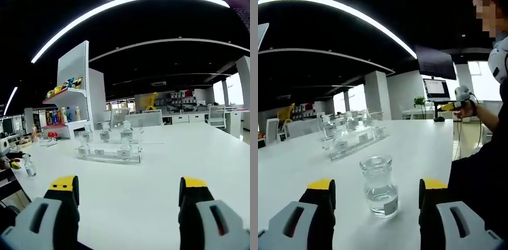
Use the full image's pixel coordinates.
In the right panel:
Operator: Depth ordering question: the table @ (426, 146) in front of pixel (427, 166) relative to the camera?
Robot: no
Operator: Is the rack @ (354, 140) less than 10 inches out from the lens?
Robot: no
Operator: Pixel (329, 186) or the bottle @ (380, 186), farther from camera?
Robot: the bottle @ (380, 186)
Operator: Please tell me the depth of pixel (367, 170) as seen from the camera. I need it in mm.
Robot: roughly 111 millimeters
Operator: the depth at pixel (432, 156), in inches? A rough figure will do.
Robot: roughly 11 inches
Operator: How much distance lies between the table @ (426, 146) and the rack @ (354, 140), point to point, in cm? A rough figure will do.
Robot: roughly 27 centimeters
